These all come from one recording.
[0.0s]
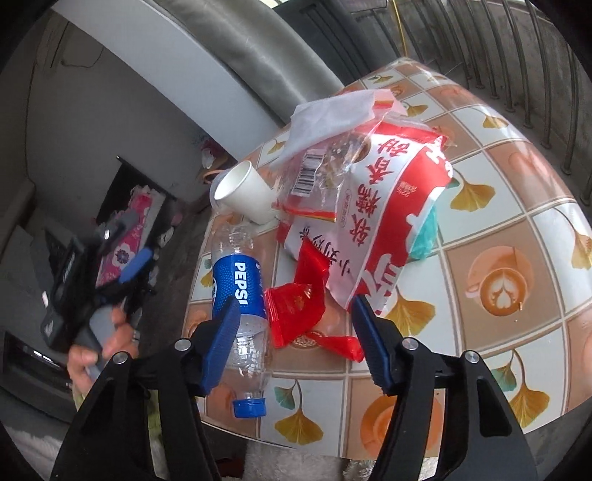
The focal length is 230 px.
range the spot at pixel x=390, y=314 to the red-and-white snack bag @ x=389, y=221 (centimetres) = 8
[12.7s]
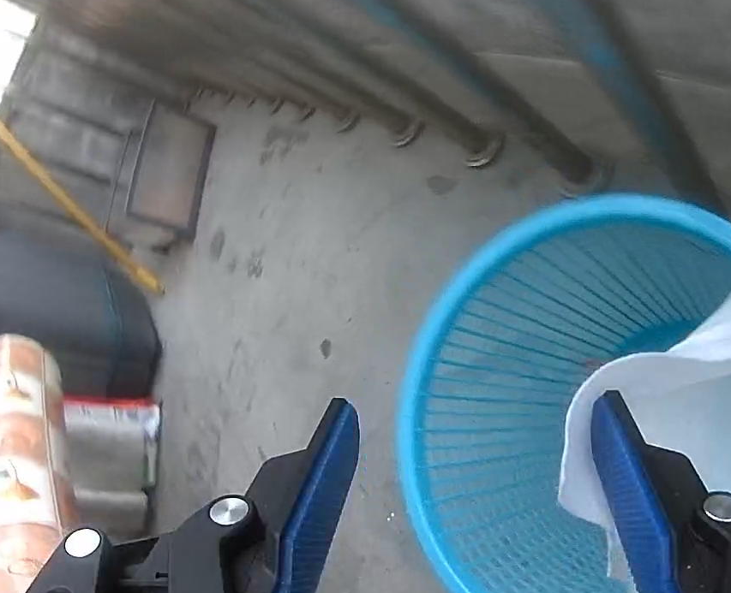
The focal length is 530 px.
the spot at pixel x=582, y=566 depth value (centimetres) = 28
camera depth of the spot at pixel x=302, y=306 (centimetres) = 81
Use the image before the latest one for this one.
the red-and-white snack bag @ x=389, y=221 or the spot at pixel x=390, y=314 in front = red-and-white snack bag @ x=389, y=221
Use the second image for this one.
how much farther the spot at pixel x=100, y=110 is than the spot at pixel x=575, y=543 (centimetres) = 110
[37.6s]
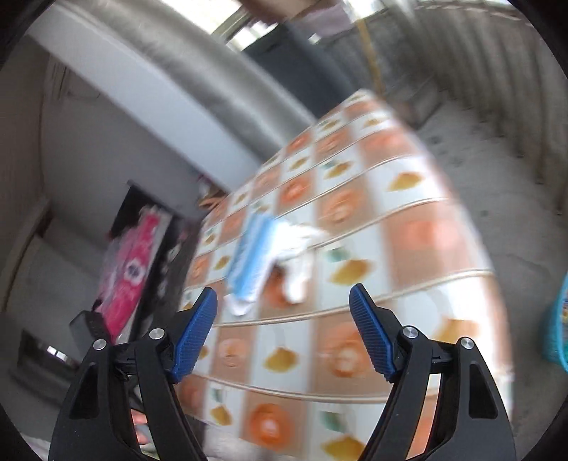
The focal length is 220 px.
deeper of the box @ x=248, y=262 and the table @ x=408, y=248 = box
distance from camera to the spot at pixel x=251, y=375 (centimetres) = 25
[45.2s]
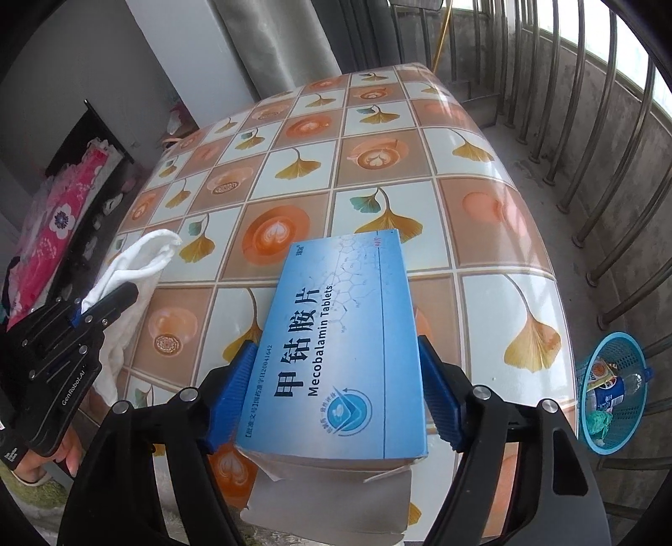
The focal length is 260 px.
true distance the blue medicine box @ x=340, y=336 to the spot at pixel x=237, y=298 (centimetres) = 13
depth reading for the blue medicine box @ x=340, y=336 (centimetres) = 11
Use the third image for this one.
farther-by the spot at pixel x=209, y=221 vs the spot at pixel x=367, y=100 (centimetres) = 21
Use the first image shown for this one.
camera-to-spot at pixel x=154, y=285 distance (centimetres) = 185
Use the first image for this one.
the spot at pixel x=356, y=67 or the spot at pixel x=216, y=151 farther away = spot at pixel x=216, y=151
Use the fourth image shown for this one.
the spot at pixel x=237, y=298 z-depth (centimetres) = 20
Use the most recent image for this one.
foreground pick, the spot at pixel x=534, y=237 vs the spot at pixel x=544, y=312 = spot at pixel x=544, y=312
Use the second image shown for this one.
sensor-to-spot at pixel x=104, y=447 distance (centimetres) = 112
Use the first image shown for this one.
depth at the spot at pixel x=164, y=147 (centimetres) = 165
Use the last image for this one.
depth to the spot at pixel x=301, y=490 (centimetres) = 12
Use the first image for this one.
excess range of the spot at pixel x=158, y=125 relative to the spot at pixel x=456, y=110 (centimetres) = 124
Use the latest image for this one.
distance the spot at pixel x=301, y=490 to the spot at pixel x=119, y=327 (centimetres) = 19
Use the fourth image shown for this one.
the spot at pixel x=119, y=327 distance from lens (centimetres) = 16
